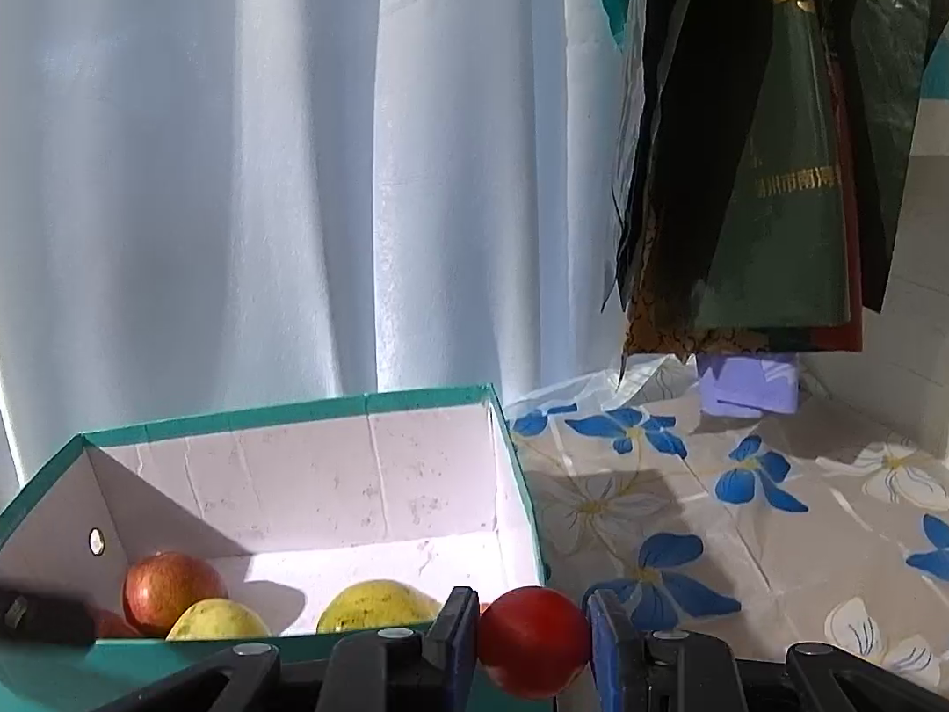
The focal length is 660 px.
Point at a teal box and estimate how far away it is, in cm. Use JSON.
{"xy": [303, 501], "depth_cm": 41.1}
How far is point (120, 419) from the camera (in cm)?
48.1
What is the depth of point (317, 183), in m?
0.47
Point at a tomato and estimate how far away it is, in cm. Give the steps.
Position in the image: (532, 635)
Endpoints: (492, 602), (571, 681)
Size in the image = √((571 - 492)² + (681 - 602)²) = 112 px
Physical size ≈ 2.2 cm
Depth = focal length × physical size / size in the image = 660 × 2.2 / 112 = 13.0 cm
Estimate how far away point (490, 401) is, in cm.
38.8
